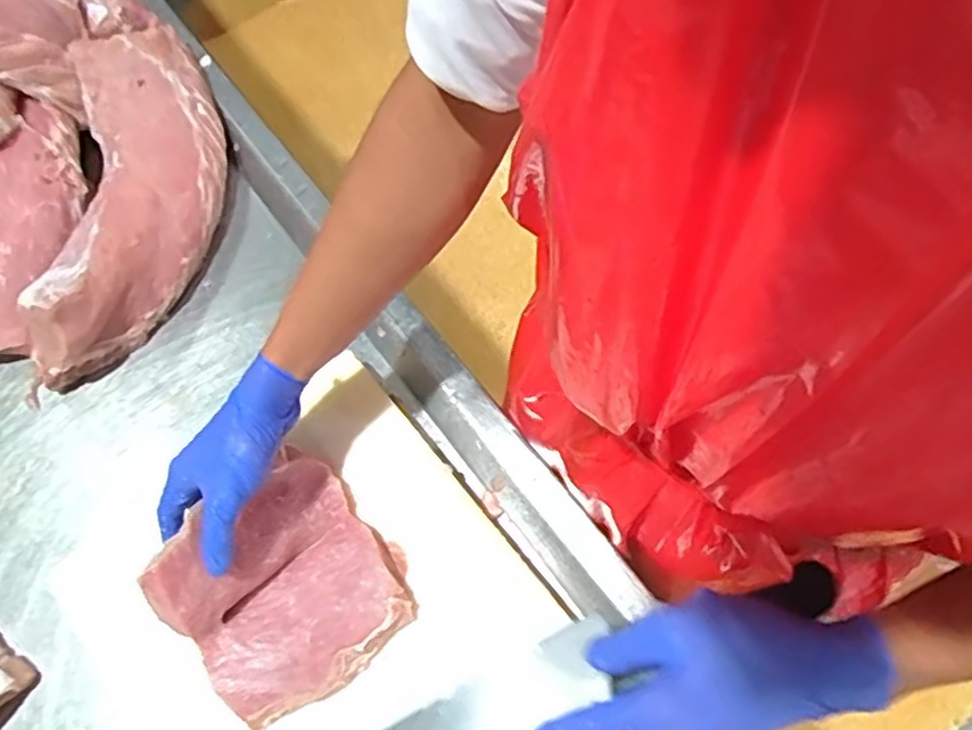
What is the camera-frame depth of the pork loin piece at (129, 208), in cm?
69.2
